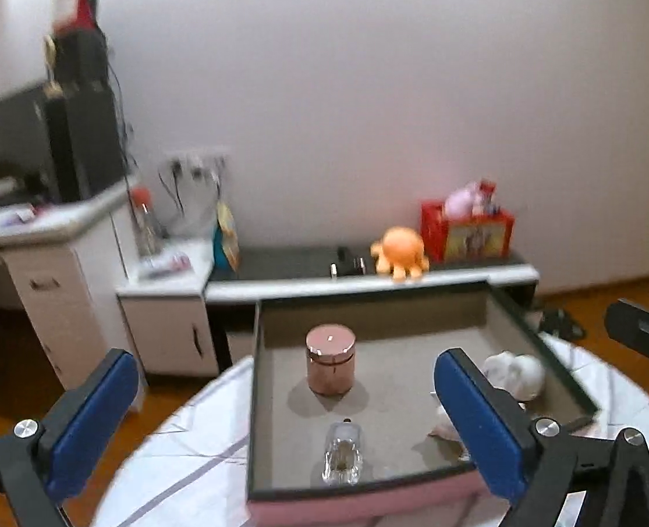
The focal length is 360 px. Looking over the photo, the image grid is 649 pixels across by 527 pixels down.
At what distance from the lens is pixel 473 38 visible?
109.2 cm

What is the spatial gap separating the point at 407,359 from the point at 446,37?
1.239 meters

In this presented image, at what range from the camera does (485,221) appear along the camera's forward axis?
1.187m

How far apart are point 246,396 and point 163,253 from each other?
40.58 inches

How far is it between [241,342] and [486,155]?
1172 millimetres

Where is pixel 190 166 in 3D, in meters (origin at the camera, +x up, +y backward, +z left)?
(0.352, -1.204, 0.484)

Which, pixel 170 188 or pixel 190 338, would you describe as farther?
pixel 170 188

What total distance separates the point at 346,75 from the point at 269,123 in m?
0.325

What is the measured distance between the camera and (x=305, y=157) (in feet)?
4.090

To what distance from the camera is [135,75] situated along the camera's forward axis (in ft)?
3.415

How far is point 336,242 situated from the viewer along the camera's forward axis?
140.0 cm

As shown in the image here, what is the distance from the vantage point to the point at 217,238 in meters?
1.161

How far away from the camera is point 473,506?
20.8 cm

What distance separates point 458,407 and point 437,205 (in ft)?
4.411

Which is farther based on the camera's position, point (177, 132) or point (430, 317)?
point (177, 132)

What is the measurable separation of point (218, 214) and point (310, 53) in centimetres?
65.2

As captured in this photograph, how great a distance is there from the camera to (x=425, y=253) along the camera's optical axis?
1.309 meters

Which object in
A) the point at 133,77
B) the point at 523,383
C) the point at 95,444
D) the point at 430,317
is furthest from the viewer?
the point at 133,77

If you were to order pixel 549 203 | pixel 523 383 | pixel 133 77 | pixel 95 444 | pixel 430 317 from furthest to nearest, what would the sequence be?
pixel 549 203
pixel 133 77
pixel 430 317
pixel 523 383
pixel 95 444

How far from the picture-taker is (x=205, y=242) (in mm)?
1300

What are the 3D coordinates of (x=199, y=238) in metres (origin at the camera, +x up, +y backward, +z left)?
(0.097, -1.326, 0.480)

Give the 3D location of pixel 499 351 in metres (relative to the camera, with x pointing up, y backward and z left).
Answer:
(-0.099, -0.361, -0.199)

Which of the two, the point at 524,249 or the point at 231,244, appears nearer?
the point at 231,244
